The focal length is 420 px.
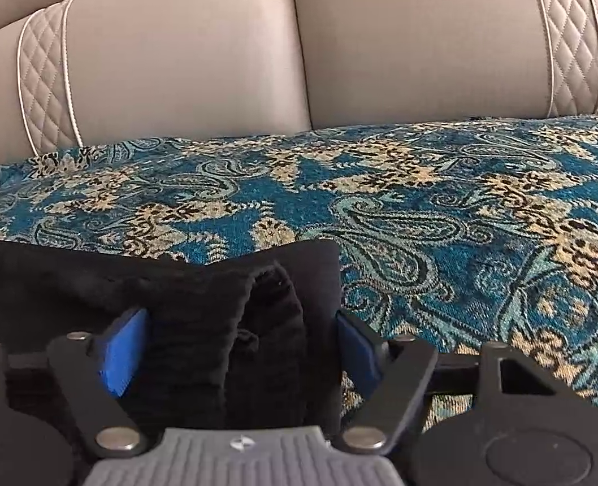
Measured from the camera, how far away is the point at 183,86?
0.455 meters

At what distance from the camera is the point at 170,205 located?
0.934ft

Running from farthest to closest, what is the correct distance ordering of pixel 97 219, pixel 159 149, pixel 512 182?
pixel 159 149 → pixel 97 219 → pixel 512 182

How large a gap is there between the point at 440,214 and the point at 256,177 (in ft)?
0.461

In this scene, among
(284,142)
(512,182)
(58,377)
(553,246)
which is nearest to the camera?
(58,377)

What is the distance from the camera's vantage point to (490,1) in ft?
1.261

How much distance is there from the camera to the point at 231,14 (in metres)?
0.431

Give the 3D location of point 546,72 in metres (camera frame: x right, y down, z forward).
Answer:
(0.296, -0.188, 0.400)

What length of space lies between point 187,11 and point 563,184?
0.429m

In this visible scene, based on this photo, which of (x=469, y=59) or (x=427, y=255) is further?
(x=469, y=59)

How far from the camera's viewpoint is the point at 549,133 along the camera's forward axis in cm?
32.0

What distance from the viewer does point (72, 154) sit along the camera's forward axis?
18.48 inches

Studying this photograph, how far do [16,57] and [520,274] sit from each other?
62.1 cm

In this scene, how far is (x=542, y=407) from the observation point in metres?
0.062

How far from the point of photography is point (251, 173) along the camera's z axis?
31.6cm

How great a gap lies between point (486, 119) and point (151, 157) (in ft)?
1.185

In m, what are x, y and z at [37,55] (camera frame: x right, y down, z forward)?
(-0.343, -0.249, 0.443)

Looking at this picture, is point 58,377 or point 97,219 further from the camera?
point 97,219

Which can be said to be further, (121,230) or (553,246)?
(121,230)

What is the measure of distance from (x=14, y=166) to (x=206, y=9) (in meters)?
0.338

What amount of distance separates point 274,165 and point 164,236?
0.365 ft

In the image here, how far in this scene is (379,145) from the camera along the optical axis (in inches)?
13.10

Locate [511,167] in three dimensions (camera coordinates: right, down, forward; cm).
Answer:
(14.8, -4.9, 26.3)
